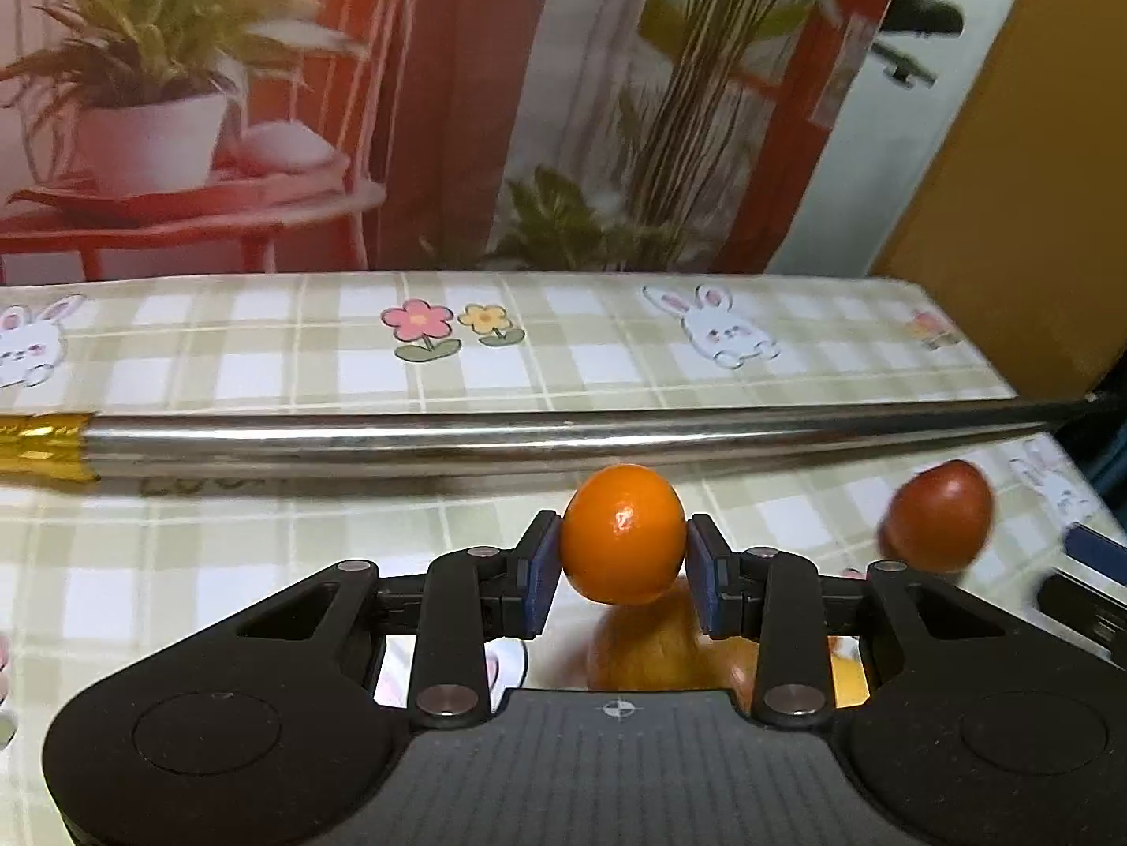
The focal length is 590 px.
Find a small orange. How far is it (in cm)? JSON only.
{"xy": [624, 538], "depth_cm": 13.4}
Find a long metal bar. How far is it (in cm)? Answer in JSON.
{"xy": [444, 443], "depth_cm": 23.9}
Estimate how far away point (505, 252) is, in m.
0.59
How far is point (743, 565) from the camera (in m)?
0.11
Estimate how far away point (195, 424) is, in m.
0.20
